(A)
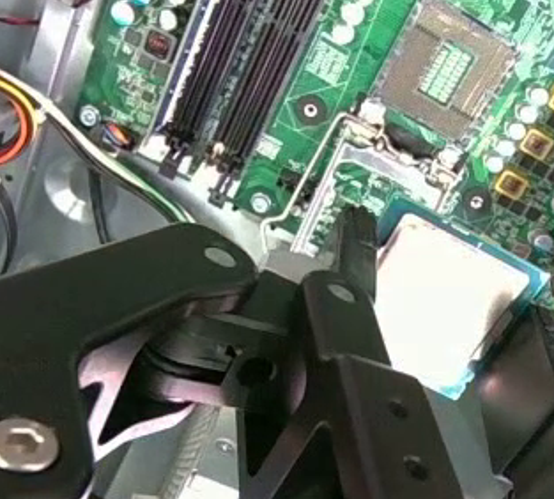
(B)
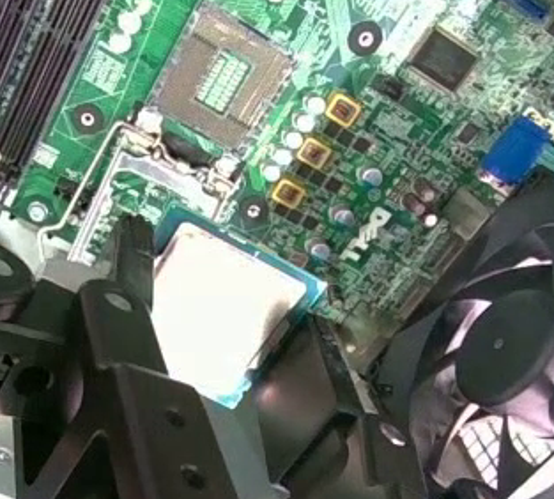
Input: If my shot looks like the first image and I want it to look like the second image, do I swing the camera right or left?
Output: Right
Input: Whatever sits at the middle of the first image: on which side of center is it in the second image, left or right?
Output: Left
